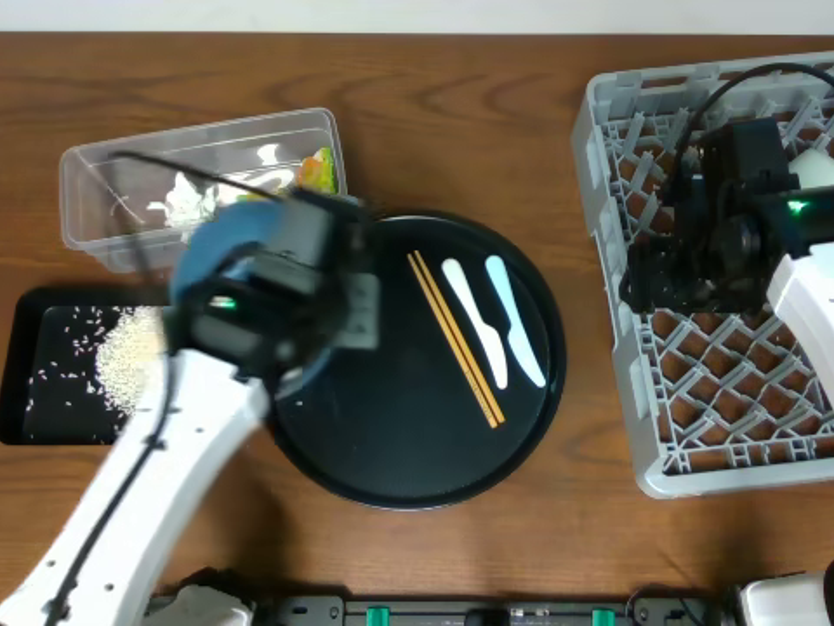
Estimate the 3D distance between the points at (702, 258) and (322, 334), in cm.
31.8
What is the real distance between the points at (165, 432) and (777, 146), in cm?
47.9
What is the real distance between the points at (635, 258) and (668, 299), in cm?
5.0
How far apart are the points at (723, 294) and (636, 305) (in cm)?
8.2
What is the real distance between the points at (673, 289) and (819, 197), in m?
0.179
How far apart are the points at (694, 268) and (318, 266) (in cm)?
32.1
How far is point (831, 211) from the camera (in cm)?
53.5
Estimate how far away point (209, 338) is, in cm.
48.2
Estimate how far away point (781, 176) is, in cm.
59.9
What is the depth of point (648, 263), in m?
0.703
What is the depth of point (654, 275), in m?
0.703
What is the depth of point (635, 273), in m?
0.723
